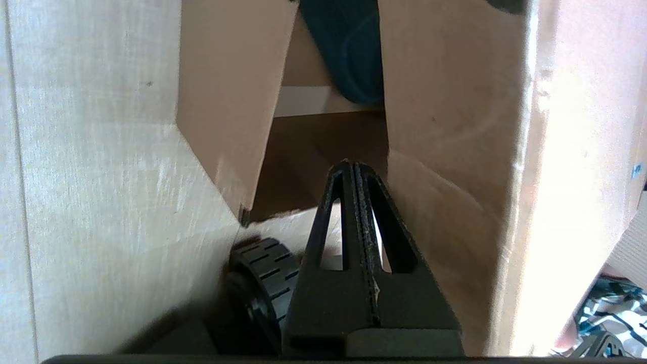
Q: Which object, point <126, 269> or point <160, 157>, has more distance to the camera?
A: My answer is point <126, 269>.
Q: how far away is point <79, 190> from point <126, 269>
A: Straight line: 104 millimeters.
Q: distance camera point <115, 259>
A: The depth is 285 millimeters.
Q: closer one? point <79, 190> / point <109, 303>
A: Point <79, 190>, I think.
Q: what is the distance from camera to point <113, 298> minus the distance to point <122, 183>
A: Approximately 64 millimeters.
